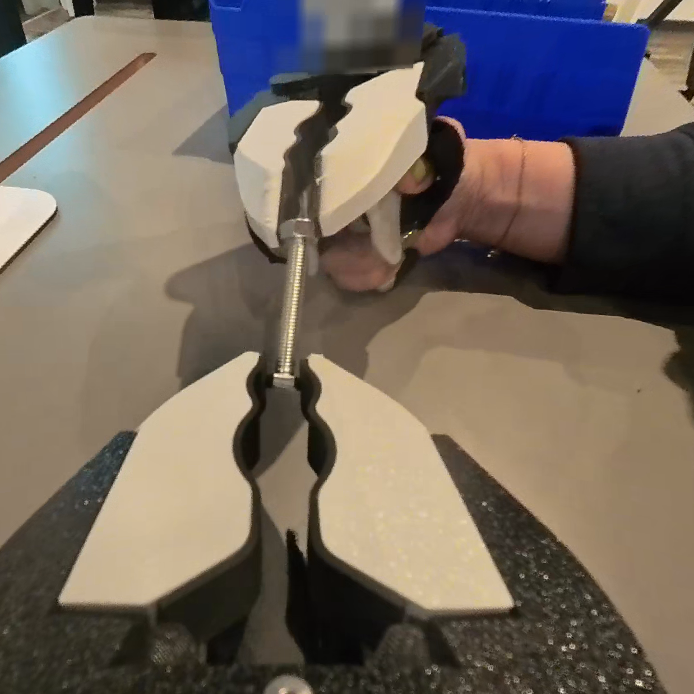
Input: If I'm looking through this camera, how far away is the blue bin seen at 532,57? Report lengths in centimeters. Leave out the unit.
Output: 32.2
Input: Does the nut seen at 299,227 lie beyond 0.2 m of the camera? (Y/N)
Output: N
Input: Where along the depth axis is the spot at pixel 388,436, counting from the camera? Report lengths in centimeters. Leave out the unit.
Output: 9.6
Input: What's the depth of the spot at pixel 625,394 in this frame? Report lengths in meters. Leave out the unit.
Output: 0.239
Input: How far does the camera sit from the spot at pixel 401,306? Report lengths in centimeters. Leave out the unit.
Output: 26.9
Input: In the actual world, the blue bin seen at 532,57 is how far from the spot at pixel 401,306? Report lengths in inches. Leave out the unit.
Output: 7.2
